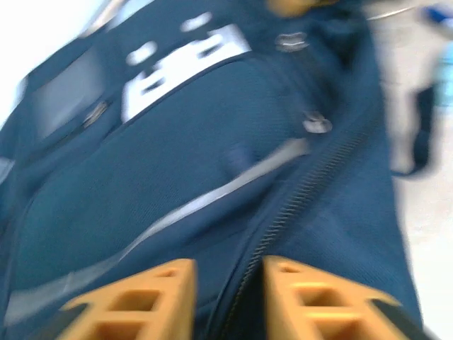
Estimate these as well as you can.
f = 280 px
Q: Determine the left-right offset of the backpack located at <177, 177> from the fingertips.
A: Left: 1.4 inches
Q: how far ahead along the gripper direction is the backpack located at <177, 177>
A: 4.0 inches
